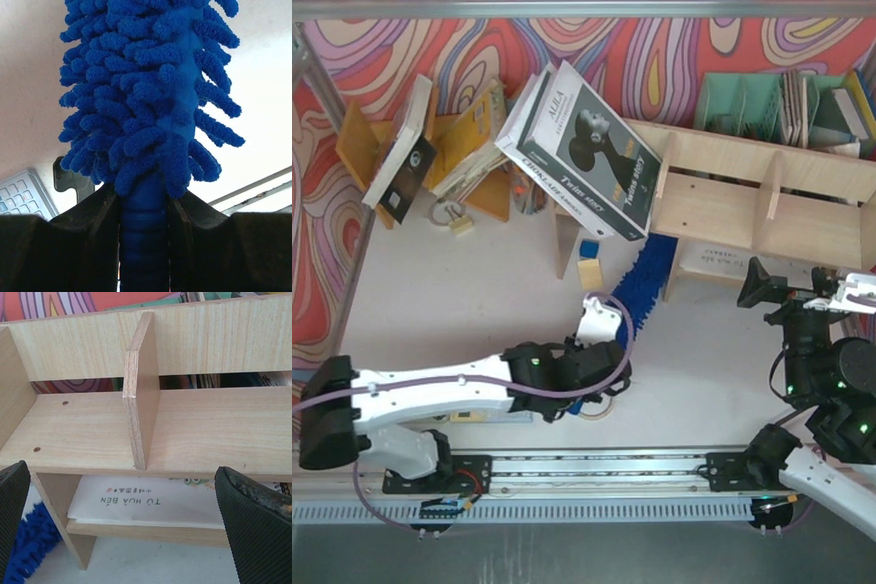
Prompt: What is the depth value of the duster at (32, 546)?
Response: Approximately 40.4 centimeters.

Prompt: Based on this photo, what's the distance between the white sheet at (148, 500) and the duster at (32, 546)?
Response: Approximately 17.4 centimeters.

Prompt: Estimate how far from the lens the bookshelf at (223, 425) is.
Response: Approximately 33.6 centimeters.

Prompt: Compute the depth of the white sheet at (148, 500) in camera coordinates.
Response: Approximately 40.9 centimeters.

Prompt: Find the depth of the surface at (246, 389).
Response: Approximately 38.2 centimeters.

